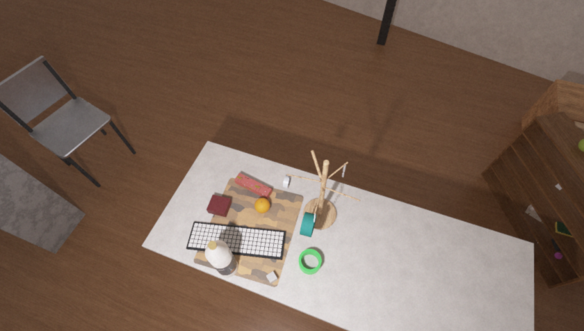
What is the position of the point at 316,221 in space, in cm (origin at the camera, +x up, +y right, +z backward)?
(-25.9, 11.5, -150.5)

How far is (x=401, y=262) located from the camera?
1413 mm

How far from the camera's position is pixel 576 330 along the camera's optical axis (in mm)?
2025

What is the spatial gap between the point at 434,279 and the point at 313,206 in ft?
1.964

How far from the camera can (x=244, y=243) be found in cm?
145.3

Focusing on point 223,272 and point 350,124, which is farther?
point 350,124

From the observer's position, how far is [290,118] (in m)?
2.964

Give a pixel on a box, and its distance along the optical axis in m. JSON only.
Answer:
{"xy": [253, 186], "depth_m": 1.580}

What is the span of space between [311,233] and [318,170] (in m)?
0.258

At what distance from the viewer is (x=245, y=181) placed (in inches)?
62.79

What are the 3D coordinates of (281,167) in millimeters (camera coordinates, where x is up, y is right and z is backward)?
(-13, -55, -1677)

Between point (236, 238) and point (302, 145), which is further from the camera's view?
point (302, 145)

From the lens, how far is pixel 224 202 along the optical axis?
1.531 meters

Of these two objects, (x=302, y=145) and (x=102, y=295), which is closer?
(x=102, y=295)

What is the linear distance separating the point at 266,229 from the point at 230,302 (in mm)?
950

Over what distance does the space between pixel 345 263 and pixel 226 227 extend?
56.0 cm

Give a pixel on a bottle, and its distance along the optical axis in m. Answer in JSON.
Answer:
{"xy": [221, 258], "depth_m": 1.193}

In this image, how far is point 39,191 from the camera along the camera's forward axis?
208.5 cm

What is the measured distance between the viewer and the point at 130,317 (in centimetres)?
211.8
